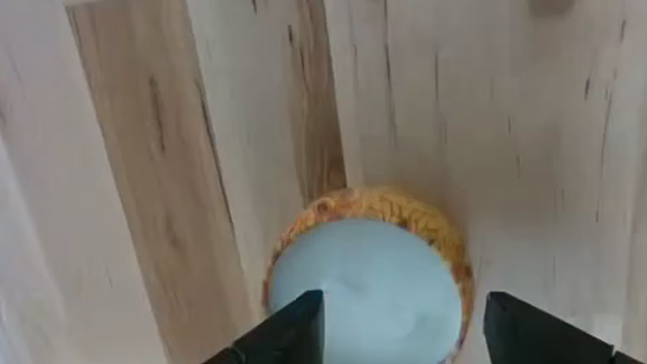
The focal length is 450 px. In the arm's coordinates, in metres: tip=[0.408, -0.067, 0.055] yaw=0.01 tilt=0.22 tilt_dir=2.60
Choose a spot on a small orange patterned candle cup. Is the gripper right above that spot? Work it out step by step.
Small orange patterned candle cup: pixel (370, 289)
Going straight down, the gripper lands at: (411, 305)
Error right in the picture: about -0.011 m
Error up in the picture: about 0.004 m
Picture right, in the arm's axes = (cos(yaw), sin(yaw)) = (cos(0.01), sin(0.01)) = (1.000, 0.010)
Picture up, in the arm's axes = (-sin(yaw), cos(yaw)) = (-0.010, 1.000)
Move = error right * picture right + error up * picture up = -0.011 * (1.000, 0.010) + 0.004 * (-0.010, 1.000) = (-0.011, 0.004) m
Goal = tip + move = (0.408, -0.067) + (-0.011, 0.004) = (0.397, -0.063) m
Length of the move = sqrt((-0.011)^2 + 0.004^2) = 0.012 m
Lined up (within 0.02 m)? 0.012 < 0.02, so yes
